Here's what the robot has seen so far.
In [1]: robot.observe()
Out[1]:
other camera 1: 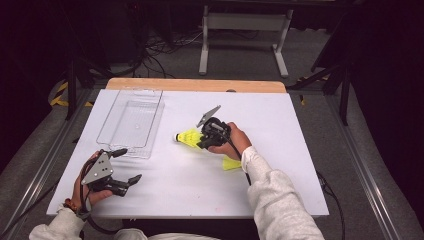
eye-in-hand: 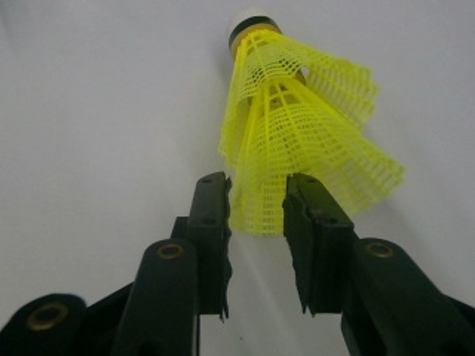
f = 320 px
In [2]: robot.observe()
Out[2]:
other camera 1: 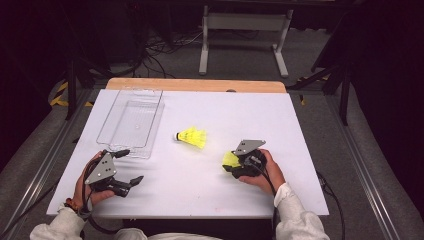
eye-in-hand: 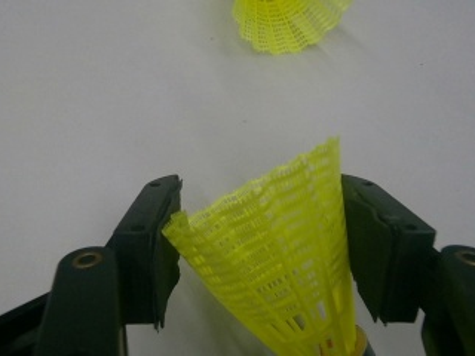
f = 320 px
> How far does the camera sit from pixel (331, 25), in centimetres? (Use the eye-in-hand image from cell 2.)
18.1 cm.
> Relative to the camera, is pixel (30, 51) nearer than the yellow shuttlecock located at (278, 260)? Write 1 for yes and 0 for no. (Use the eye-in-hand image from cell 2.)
0
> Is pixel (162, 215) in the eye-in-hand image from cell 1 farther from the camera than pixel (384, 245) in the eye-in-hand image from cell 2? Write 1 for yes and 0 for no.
1
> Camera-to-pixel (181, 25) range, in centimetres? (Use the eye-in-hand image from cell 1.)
18.1 cm.
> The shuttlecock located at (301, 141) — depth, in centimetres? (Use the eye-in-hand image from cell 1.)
10.2 cm.
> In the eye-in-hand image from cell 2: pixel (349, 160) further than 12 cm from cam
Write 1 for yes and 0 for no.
1
